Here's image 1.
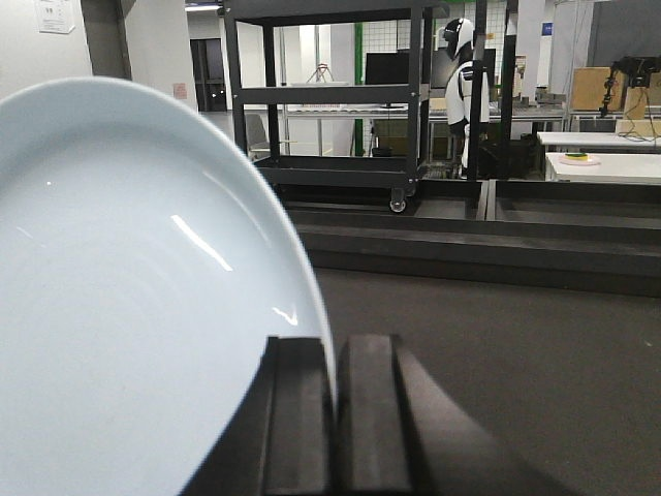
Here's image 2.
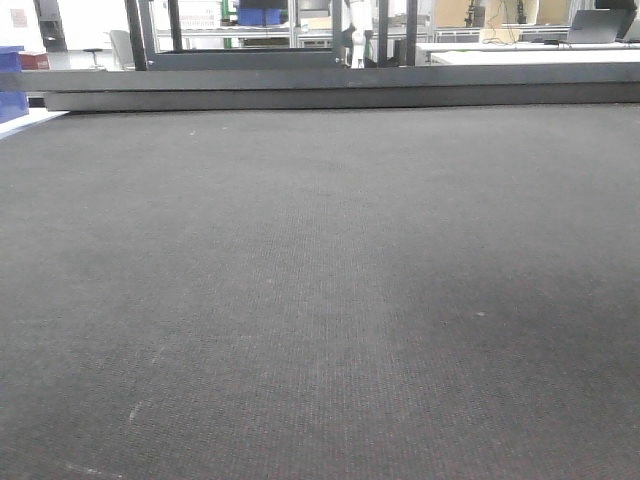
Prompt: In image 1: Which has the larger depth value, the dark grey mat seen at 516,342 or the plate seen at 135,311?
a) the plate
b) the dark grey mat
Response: b

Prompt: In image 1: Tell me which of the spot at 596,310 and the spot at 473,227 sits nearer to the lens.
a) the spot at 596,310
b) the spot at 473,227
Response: a

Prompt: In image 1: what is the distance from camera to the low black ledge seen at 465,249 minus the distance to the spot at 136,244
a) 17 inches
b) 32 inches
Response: b

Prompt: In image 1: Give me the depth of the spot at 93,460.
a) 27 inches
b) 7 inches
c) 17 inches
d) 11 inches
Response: b

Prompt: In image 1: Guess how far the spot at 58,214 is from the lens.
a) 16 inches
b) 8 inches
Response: b

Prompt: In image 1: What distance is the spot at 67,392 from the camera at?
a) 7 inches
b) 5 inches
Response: a

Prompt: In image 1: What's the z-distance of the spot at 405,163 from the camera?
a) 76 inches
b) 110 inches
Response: a

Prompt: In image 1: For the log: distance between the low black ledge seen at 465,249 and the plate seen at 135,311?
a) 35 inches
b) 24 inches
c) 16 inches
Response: a

